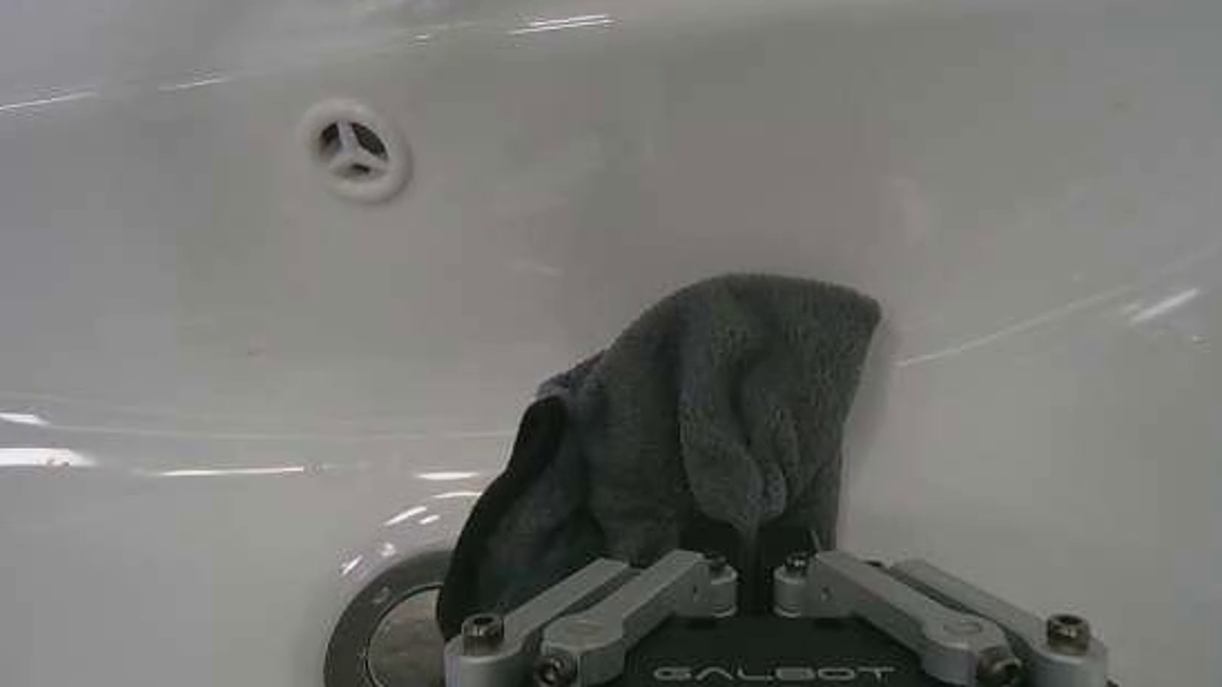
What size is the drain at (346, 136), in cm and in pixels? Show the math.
Real span ~ 2.7 cm
Edges: (323, 103), (390, 197)
Apparent span = sqrt((390 - 323)**2 + (197 - 103)**2) = 115 px
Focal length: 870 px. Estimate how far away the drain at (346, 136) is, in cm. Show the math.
Distance = focal length * real span / apparent span = 870 * 2.7 / 115 = 20.4 cm
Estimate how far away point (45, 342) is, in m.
0.258
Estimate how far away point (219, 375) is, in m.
0.264
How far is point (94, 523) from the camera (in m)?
0.266
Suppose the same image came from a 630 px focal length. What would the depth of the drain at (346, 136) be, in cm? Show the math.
Distance = focal length * real span / apparent span = 630 * 2.7 / 115 = 14.8 cm
